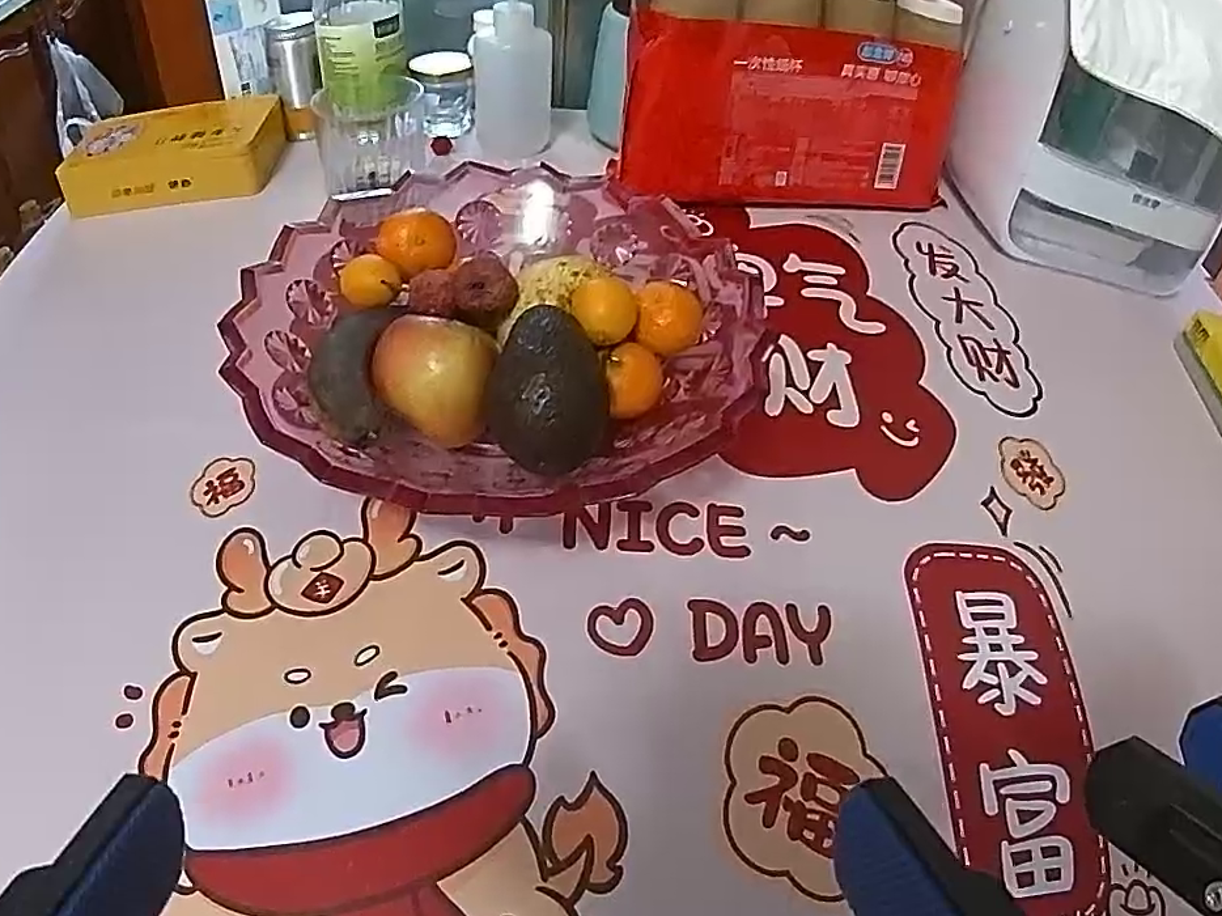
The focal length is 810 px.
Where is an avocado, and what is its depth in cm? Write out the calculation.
Location: (547, 387)
Edges: (486, 391), (606, 391)
Size in the image = 606 - 486 = 120 px
Physical size ≈ 5.5 cm
Depth = focal length * physical size / size in the image = 810 * 5.5 / 120 = 37.1 cm
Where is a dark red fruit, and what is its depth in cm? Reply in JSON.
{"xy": [475, 285], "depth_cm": 39.1}
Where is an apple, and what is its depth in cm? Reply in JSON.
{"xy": [433, 374], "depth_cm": 36.4}
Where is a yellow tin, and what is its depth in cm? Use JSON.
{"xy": [174, 155], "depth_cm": 54.3}
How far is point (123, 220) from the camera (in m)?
0.57
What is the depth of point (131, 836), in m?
0.10
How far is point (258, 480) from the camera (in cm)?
40.7
